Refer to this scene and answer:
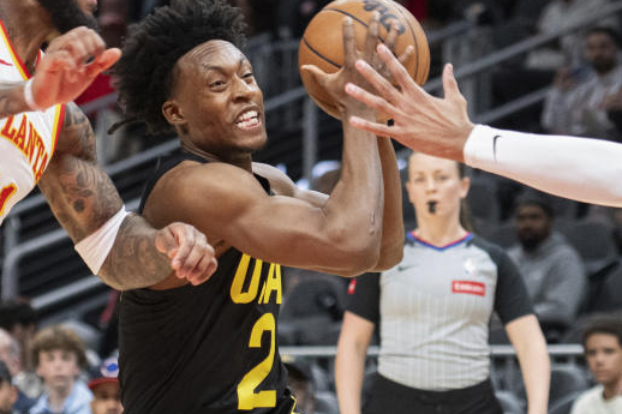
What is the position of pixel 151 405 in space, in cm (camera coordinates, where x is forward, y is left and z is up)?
(437, 45, -56)

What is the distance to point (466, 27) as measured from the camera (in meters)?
12.7

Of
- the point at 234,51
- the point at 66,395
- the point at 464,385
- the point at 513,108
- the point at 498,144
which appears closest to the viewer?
the point at 498,144

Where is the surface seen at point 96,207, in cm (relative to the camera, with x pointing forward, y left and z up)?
(450, 62, 0)

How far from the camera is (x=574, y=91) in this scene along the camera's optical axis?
39.1ft

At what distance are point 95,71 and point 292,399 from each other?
1.35 metres

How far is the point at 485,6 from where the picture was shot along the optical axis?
13.4 m

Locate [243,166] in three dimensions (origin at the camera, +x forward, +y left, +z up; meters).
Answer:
(4.60, 0.20, 0.12)

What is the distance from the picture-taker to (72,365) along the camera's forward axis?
921cm

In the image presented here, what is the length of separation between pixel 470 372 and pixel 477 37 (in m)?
6.24

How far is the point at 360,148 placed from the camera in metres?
4.34

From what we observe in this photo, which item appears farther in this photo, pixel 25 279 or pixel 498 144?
pixel 25 279

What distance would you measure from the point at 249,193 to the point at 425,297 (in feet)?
9.16

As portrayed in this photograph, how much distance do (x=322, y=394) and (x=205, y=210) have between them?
16.6ft

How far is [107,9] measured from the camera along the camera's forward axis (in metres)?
14.6

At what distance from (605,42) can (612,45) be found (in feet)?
0.26

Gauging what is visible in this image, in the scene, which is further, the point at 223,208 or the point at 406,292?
the point at 406,292

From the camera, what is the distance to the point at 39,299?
38.3ft

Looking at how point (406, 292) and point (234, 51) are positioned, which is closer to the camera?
point (234, 51)

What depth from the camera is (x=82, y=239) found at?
4.48 m

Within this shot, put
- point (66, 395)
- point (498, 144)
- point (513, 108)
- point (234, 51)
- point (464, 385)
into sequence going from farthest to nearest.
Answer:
point (513, 108), point (66, 395), point (464, 385), point (234, 51), point (498, 144)

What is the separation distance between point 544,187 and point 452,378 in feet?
10.3

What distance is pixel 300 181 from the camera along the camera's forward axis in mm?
11885
